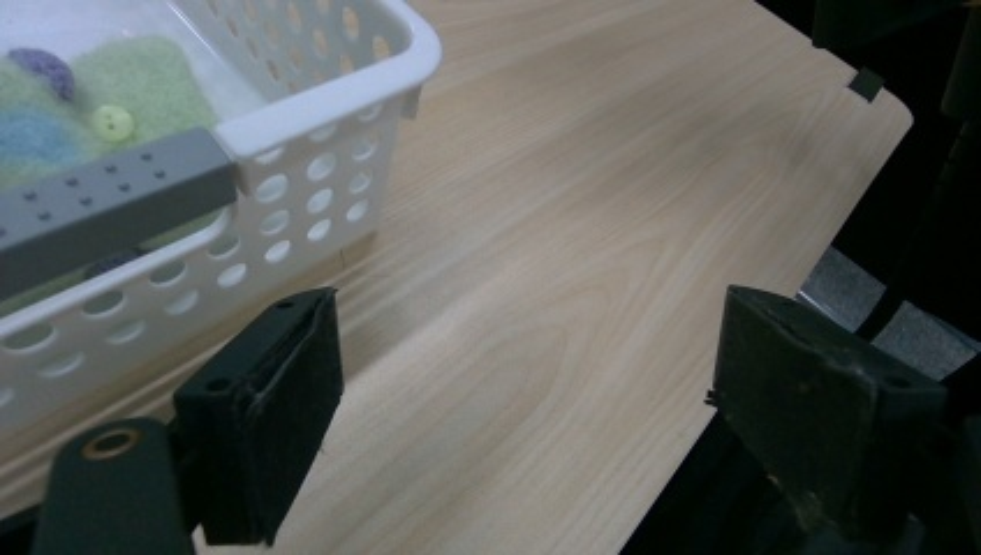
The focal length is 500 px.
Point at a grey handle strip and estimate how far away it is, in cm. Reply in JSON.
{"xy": [109, 202], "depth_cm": 8.4}
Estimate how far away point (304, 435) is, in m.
0.08
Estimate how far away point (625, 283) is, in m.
0.21
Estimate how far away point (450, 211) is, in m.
0.21
